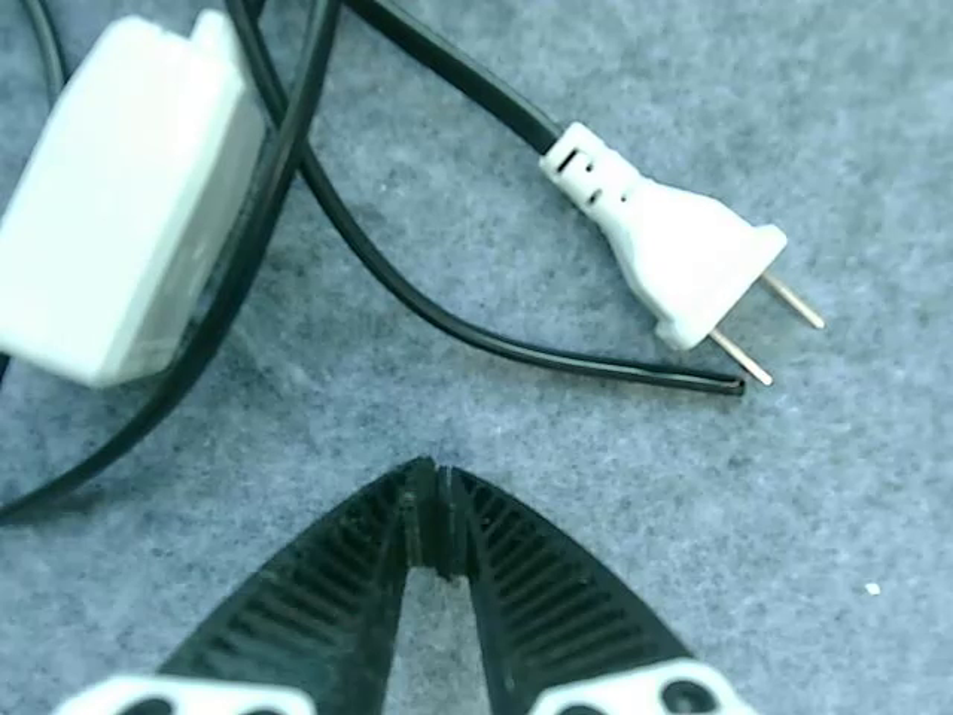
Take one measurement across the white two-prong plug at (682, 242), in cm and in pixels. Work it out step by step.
Physical size ≈ 2.2 cm
Opposite edges: (648, 308), (706, 197)
Size in the image = √((706 - 648)² + (308 - 197)²) = 125 px
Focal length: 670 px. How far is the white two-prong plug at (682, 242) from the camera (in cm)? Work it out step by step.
Depth = focal length · physical size / size in the image = 670 · 2.2 / 125 = 11.8 cm
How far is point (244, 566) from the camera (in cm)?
13.4
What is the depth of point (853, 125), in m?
0.13
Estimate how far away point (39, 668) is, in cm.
13.6
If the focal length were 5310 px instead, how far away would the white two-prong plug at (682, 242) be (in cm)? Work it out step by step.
Depth = focal length · physical size / size in the image = 5310 · 2.2 / 125 = 93.5 cm
